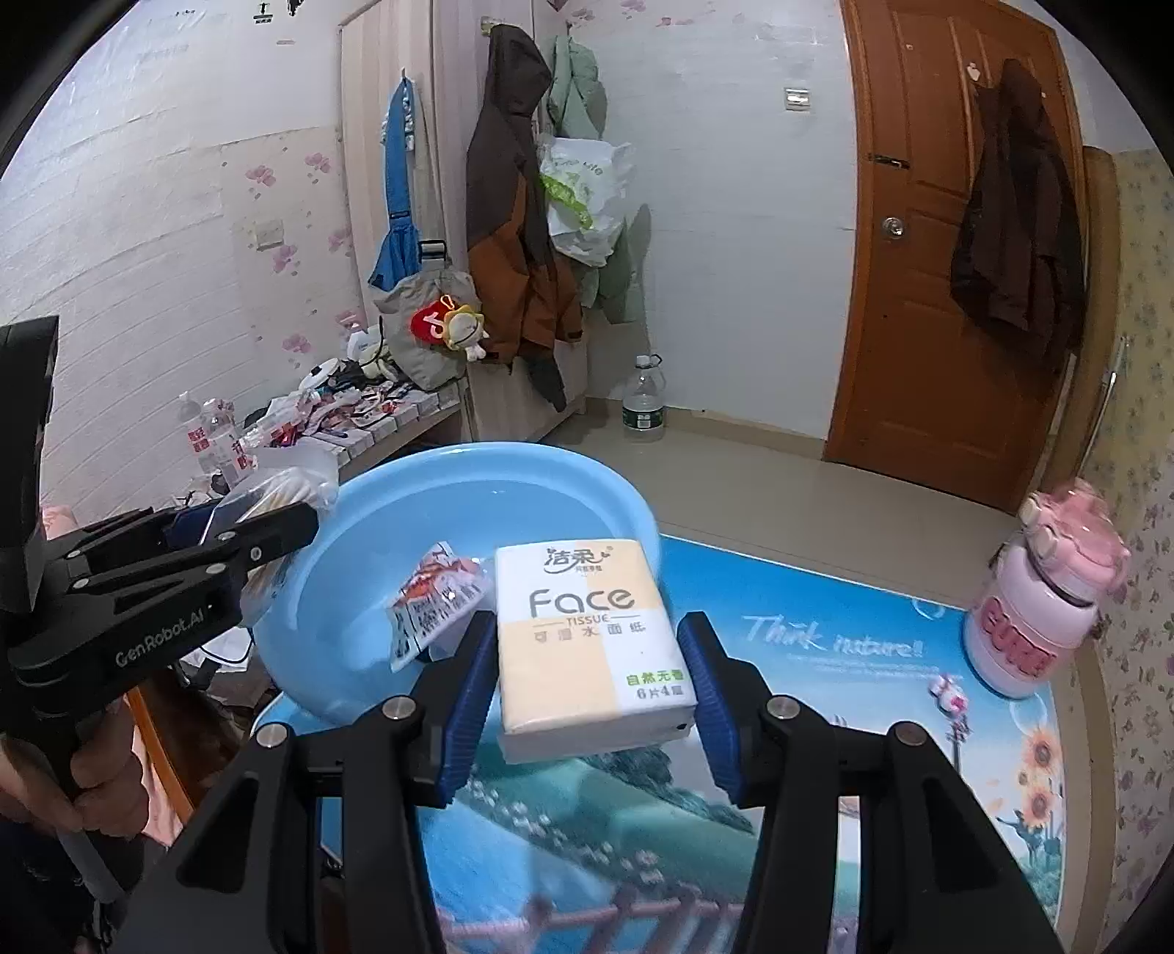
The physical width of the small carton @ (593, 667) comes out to 0.042 metres.
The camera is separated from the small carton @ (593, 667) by 0.098 metres.
